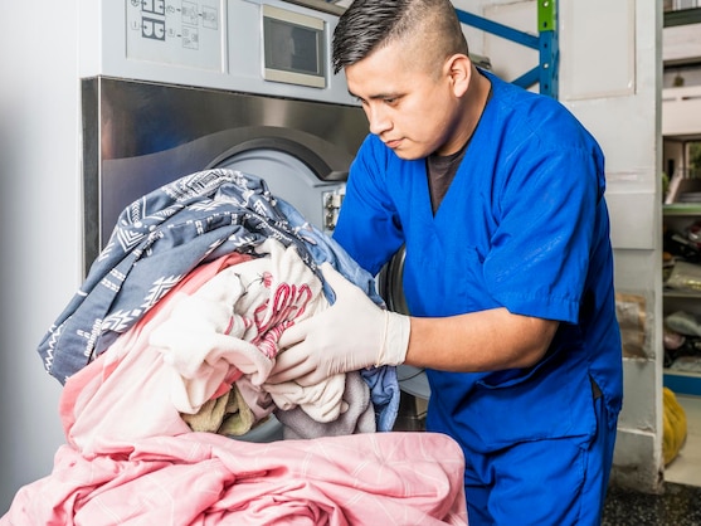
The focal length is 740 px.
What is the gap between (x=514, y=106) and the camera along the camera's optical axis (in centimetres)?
126

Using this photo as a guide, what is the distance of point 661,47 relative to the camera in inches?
106

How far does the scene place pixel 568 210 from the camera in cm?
111

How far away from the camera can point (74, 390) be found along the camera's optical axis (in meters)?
0.96

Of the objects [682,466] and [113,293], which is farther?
[682,466]

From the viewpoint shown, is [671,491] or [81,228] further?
[671,491]

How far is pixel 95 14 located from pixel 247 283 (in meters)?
0.58

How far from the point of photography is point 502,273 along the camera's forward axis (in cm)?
112

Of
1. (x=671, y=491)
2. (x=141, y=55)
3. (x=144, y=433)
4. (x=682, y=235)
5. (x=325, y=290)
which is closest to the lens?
(x=144, y=433)

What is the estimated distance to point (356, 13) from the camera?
115 cm

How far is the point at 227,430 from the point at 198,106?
0.62 metres

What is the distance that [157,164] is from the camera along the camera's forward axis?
128cm

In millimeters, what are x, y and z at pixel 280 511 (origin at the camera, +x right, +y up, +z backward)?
(-76, -270, -805)

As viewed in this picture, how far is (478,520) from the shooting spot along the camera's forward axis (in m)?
1.43

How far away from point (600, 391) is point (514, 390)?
0.17 m

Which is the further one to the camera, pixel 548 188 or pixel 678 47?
pixel 678 47

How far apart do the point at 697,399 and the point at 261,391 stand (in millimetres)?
3525

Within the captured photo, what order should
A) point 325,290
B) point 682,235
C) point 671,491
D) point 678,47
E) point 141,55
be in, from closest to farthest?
point 325,290 → point 141,55 → point 671,491 → point 682,235 → point 678,47

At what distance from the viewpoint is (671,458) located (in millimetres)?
3004

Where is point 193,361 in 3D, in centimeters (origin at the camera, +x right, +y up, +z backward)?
(-18, -11, -83)

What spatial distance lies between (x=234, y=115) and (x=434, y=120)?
1.40ft

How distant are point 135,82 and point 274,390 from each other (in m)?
0.59

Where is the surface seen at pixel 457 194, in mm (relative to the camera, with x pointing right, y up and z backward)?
(185, 119, -1280)
